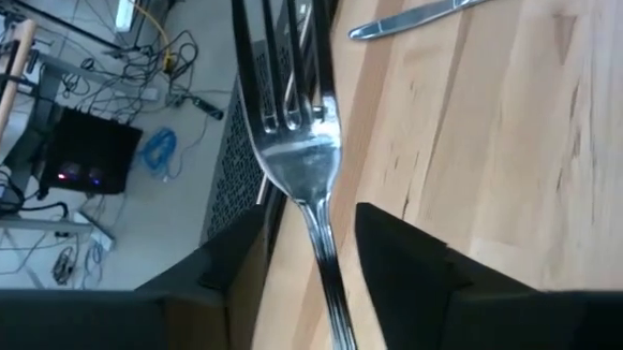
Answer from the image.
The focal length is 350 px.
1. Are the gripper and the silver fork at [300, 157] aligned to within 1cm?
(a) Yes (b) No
b
